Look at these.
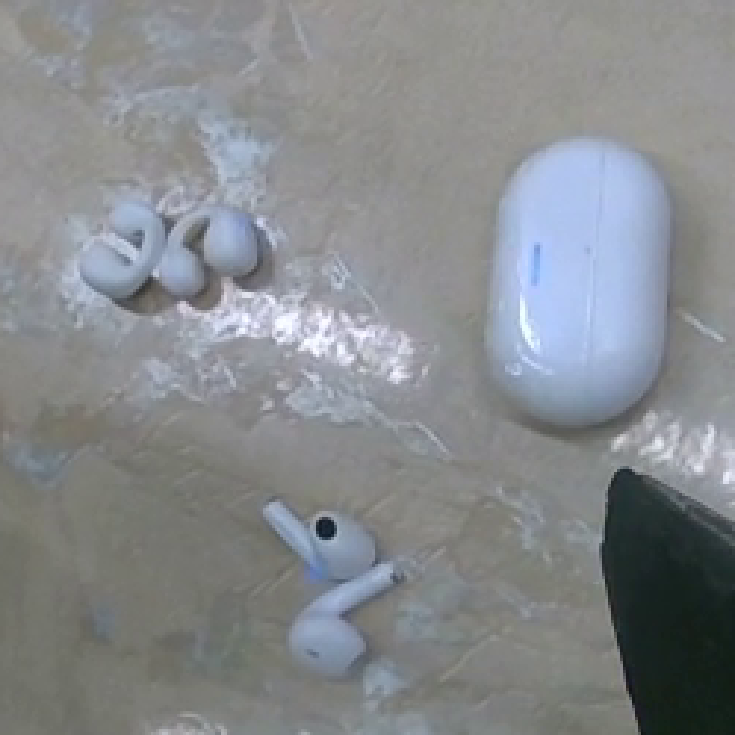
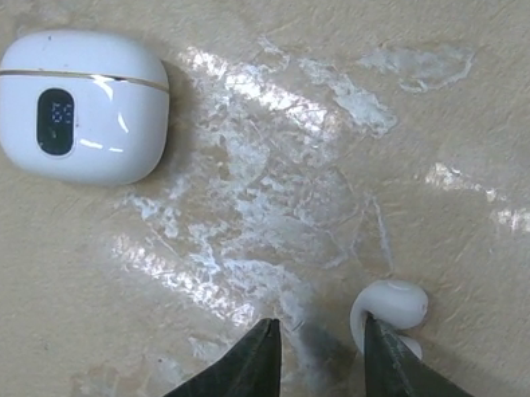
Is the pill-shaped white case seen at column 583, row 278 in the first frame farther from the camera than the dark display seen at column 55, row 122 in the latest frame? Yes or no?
yes
